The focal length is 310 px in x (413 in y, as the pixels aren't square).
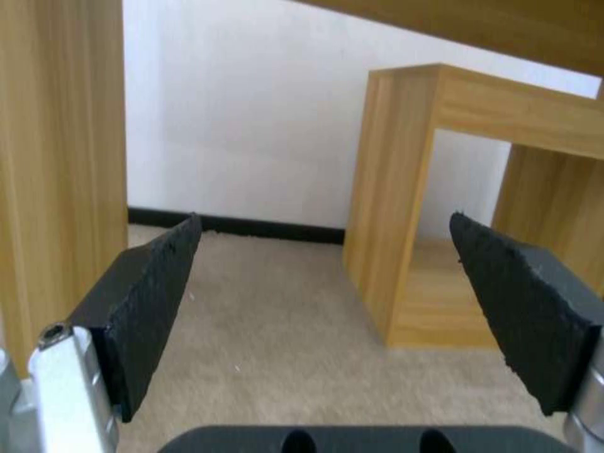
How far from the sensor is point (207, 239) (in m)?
1.007

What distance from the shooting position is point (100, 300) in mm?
76

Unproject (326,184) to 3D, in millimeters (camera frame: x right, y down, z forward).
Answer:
(77, -102, 1086)

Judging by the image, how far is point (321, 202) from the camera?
109.8 cm

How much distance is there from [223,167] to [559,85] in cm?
124.4

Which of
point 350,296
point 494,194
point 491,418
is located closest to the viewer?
point 491,418

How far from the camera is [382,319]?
2.362 ft

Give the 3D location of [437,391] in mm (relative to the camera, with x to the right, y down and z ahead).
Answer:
(265, 253, 605)

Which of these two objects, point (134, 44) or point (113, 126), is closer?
point (113, 126)

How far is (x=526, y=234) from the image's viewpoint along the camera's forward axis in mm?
947

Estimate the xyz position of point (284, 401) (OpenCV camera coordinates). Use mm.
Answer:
(-36, 235, 534)

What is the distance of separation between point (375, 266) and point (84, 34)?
68.8cm

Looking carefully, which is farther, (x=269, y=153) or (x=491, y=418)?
(x=269, y=153)

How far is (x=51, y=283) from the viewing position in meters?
0.460

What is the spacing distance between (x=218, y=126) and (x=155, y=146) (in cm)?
20.3

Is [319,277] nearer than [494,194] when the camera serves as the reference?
Yes

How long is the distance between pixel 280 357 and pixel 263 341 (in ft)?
0.160

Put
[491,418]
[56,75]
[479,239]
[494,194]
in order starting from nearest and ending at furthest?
[479,239], [56,75], [491,418], [494,194]

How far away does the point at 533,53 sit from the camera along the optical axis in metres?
0.807

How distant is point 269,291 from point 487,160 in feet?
2.971

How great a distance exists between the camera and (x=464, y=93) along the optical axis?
1.897 feet

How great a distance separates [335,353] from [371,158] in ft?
1.325

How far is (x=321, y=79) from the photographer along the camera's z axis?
999 millimetres
